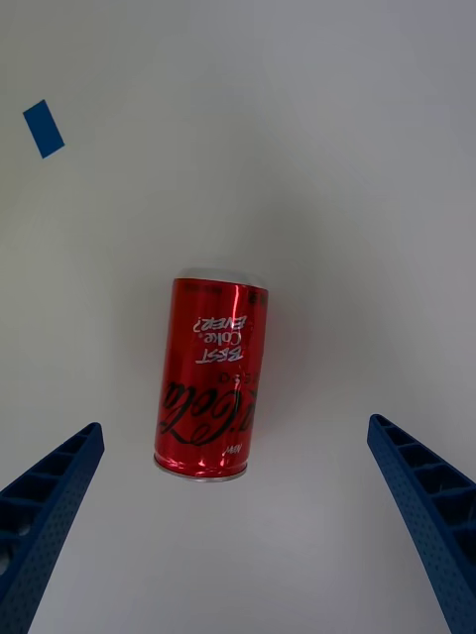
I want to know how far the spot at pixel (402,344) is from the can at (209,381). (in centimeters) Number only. 11.4
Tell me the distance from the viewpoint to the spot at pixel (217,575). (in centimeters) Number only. 23.9
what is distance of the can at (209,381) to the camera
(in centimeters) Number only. 19.0
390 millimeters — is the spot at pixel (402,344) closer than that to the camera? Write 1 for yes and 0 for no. 1
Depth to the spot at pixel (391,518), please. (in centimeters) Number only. 22.2
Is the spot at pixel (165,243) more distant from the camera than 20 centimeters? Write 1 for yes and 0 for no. 1
